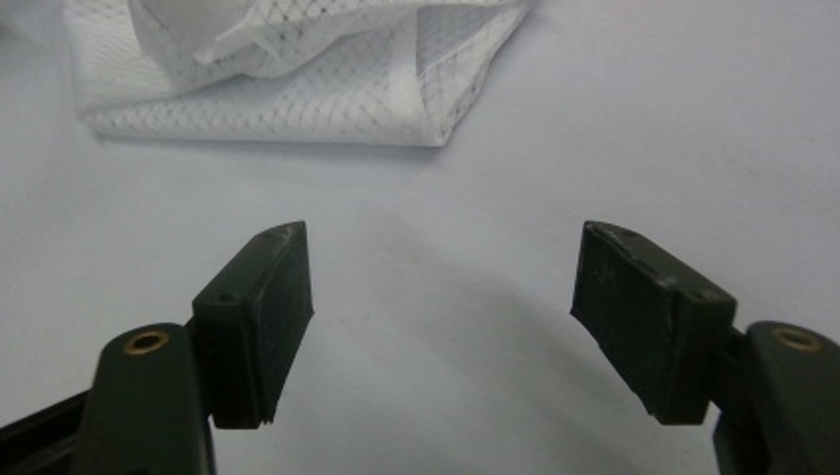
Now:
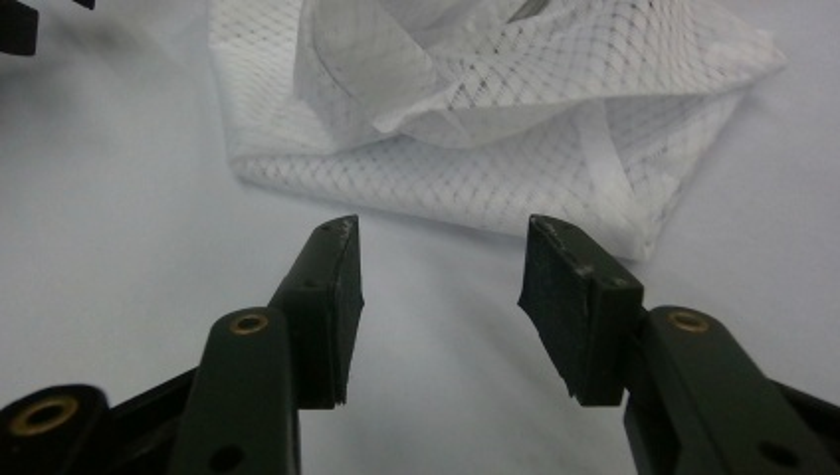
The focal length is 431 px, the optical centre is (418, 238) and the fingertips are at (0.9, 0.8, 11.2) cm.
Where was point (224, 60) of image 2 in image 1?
[78, 31]
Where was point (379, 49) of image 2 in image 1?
out of view
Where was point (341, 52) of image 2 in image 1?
out of view
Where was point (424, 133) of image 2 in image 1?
[242, 60]
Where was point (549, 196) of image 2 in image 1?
[351, 100]
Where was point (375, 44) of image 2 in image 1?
out of view
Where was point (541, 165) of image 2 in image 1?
[350, 77]
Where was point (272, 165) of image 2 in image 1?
[119, 114]
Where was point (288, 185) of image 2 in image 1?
[136, 131]
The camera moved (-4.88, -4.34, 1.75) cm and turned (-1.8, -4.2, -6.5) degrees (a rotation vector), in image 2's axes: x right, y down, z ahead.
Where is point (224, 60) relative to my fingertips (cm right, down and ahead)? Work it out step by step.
Match in image 1: (78, 31)
Lens distortion: small
With the camera's turn undone = (78, 31) rotated by (1.8, 4.2, 6.5) degrees = (146, -9)
Shift in x = 146 - 224 = -78 px
Pixels from centre = 146 - 418 = -272 px
Depth = (focal length × move right - pixels from centre × move ahead) / shift = (431 × (-4.88) - (-272) × 1.75) / (-78) = (-2103.28 - (-476)) / (-78) = -1627.28 / (-78) = 20.9 cm
Right of the camera = (x - centre x) × depth / focal length = (224 - 418) × 20.9 / 431 = -9.4 cm
Down from the camera = (y - centre y) × depth / focal length = (60 - 238) × 20.9 / 431 = -8.6 cm
From the fingertips = (right, down, depth) - fingertips = (-9.4, -8.6, 20.9) - (0.9, 0.8, 11.2) = (-10.3, -9.4, 9.7) cm
If I closed now, would that point be between the fingertips? no
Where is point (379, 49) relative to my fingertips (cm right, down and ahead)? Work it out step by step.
Match in image 1: out of view, so can't triangulate
Depth ≈ 14.0 cm
Right of the camera = (x - centre x) × depth / focal length = (379 - 418) × 14.0 / 431 = -1.3 cm
Down from the camera = (y - centre y) × depth / focal length = (49 - 238) × 14.0 / 431 = -6.1 cm
From the fingertips = (right, down, depth) - fingertips = (-1.3, -6.1, 14.0) - (0.9, 0.8, 11.2) = (-2.2, -6.9, 2.8) cm
If I closed now, would that point be between the fingertips? no
